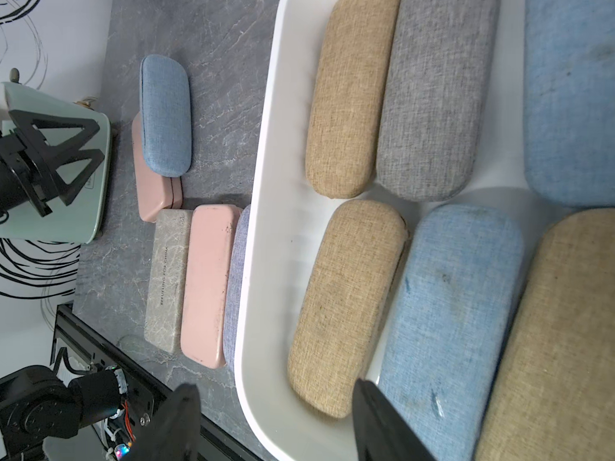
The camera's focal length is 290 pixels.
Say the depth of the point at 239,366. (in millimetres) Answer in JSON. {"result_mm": 219}
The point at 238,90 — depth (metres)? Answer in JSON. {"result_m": 0.349}
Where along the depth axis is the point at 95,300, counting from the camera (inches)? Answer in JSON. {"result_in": 19.8}
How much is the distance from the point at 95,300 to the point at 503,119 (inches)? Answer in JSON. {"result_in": 24.9}
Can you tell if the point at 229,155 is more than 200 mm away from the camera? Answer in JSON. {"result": true}
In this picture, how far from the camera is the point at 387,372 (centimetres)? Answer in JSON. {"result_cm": 20.5}
